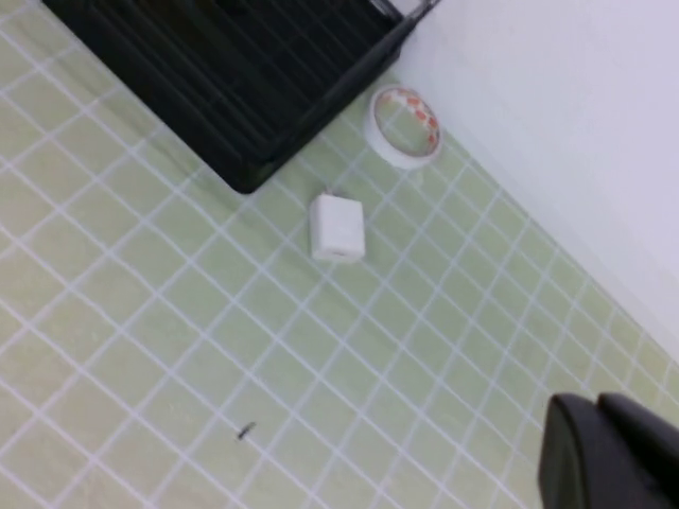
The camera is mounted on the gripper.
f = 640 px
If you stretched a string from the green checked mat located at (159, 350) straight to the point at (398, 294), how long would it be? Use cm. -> 23.1 centimeters
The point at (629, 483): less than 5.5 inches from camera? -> yes
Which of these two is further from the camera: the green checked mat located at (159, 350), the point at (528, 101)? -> the point at (528, 101)
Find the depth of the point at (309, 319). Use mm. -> 557 millimeters
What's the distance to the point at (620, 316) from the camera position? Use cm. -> 74.8 centimeters
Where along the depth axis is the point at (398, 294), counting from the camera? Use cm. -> 61.1 centimeters
